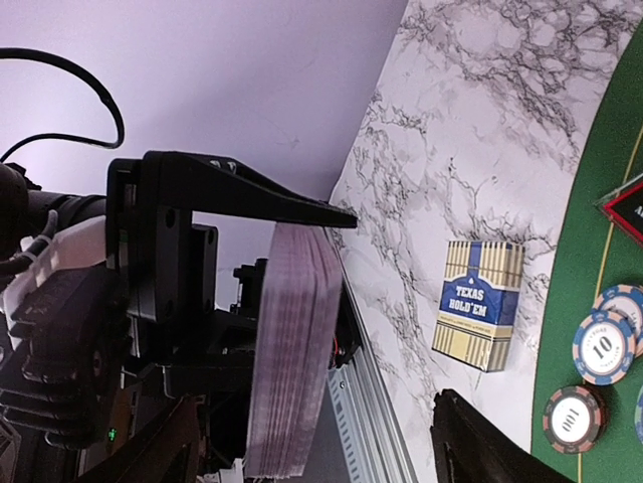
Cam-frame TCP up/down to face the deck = Up.
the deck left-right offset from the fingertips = Left by 5 millimetres.
